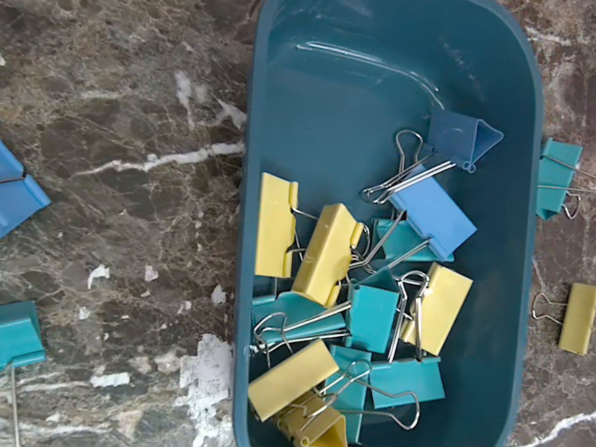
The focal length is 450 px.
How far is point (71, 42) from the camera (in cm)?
21.6
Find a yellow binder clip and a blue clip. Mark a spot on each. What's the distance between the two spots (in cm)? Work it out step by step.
Yellow binder clip: at (326, 262), depth ≈ 25.0 cm
Blue clip: at (460, 137), depth ≈ 26.5 cm
Difference in the image plane ≈ 10.5 cm
Depth difference = 26.5 - 25.0 = 1.5 cm
Straight-line distance = √(difference in the image plane² + depth difference²) = √(10.5² + 1.5²) = 10.6 cm
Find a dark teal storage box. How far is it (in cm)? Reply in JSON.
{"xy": [380, 42], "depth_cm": 26.3}
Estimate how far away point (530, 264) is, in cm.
25.1
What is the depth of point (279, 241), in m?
0.24
